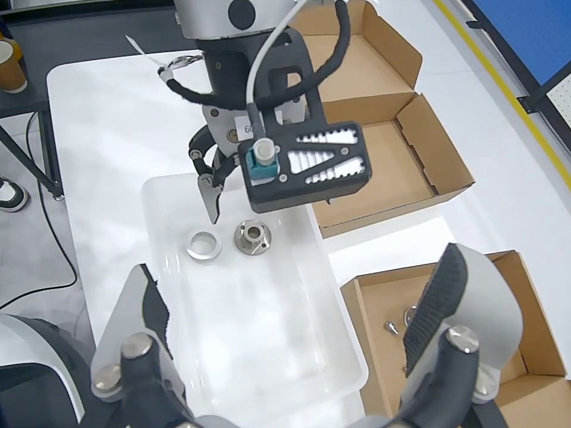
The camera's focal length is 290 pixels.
Edge to edge, the hub spans 0.05 metres.
The camera is separated from the hub by 0.43 metres.
The hub at (253, 237) lies at a distance from the paper cup at (2, 65) of about 0.69 metres.
